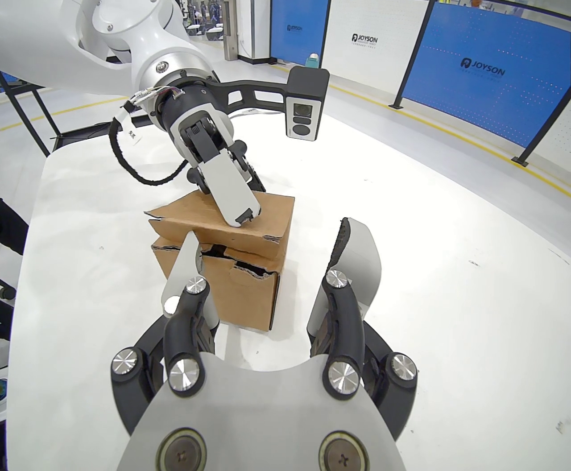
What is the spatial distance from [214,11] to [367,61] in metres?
3.151

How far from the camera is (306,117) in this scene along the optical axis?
199mm

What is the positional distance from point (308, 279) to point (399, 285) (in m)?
0.095

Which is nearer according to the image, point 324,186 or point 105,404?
point 105,404

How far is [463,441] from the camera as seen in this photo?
132 millimetres

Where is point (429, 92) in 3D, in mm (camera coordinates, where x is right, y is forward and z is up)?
(1579, 1995, 1395)

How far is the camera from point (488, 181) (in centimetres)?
144.8

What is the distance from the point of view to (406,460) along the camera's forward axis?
128 millimetres

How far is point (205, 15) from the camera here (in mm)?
3691

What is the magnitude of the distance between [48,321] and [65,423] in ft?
0.300

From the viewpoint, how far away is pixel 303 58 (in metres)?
2.894

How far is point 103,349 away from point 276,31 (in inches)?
164.44

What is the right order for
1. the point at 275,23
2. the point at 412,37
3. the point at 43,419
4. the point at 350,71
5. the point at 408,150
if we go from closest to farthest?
1. the point at 43,419
2. the point at 408,150
3. the point at 412,37
4. the point at 350,71
5. the point at 275,23

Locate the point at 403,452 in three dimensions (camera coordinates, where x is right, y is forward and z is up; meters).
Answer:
(0.089, 0.131, -0.145)

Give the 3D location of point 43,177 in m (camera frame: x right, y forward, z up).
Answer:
(-0.373, 0.342, 0.092)

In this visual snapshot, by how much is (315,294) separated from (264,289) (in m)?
0.081

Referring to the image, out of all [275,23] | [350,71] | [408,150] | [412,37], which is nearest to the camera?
[408,150]

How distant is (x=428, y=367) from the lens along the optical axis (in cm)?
16.5

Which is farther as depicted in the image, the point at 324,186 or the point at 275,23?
the point at 275,23

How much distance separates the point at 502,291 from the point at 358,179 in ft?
0.729

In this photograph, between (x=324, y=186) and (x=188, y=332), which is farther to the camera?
(x=324, y=186)

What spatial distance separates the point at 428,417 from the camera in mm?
143

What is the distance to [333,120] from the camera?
0.483 metres
